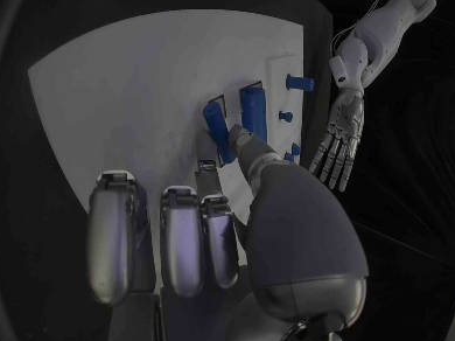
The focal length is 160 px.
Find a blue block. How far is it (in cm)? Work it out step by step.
Pixel: (252, 106)
Edges: (241, 113), (265, 112)
Apparent size = √((265 − 241)² + (113 − 112)²) = 24 px
True size ≈ 2.5 cm
Distance = focal length × true size ÷ apparent size = 160 × 2.5 ÷ 24 = 16.7 cm
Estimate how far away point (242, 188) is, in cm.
21.5
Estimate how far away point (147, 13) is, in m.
0.08
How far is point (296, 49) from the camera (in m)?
0.26
